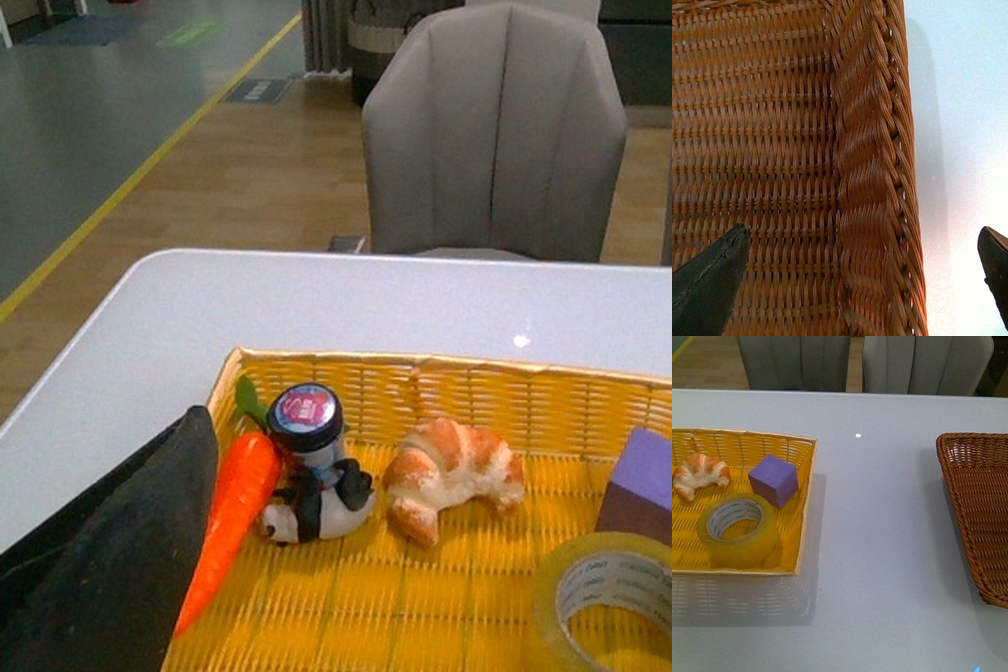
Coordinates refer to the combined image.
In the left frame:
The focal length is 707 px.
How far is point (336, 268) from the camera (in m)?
0.82
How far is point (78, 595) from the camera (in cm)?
6.8
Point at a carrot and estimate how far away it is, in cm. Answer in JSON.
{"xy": [231, 517], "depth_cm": 43.2}
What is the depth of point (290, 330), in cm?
71.2
